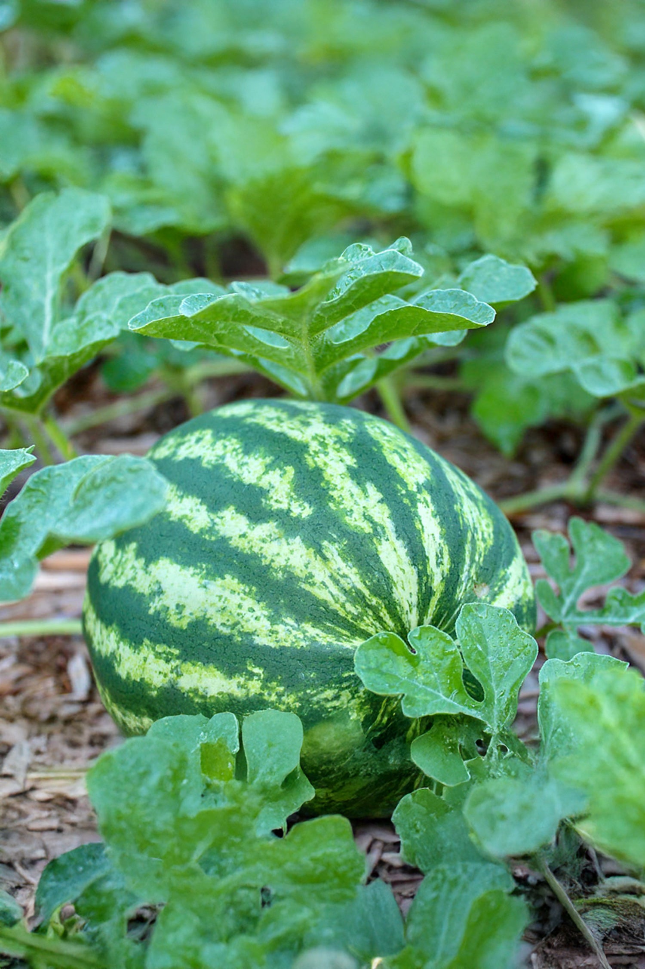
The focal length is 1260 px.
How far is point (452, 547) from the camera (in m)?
0.656
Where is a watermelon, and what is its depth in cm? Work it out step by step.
Pixel: (296, 582)
Endpoints: (91, 648), (502, 516)
Apparent size = √((502 − 91)² + (648 − 516)²) = 432 px
Actual size ≈ 22.0 cm
Depth = focal length × actual size ÷ apparent size = 1260 × 22.0 ÷ 432 = 64.2 cm
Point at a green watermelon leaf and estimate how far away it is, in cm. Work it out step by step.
Pixel: (321, 321)
Endpoints: (133, 330), (493, 312)
Apparent size = √((493 − 133)² + (330 − 312)²) = 360 px
Actual size ≈ 18.6 cm
Depth = focal length × actual size ÷ apparent size = 1260 × 18.6 ÷ 360 = 65.1 cm
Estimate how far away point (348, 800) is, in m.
0.651
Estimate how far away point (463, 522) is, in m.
0.670
